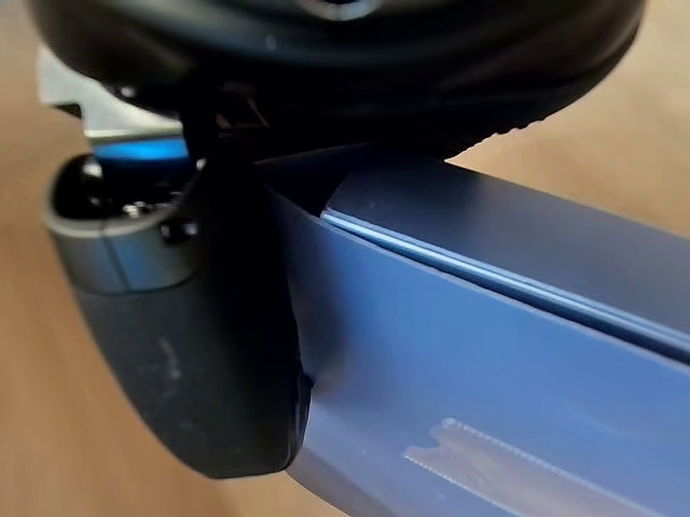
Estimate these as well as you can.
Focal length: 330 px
- Find a blue cover and give the pixel.
- <485, 377>
- I want to know how far the point at <520, 351> is from the camera. Round it. Spell it out.
- six centimetres
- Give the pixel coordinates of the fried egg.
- not in view
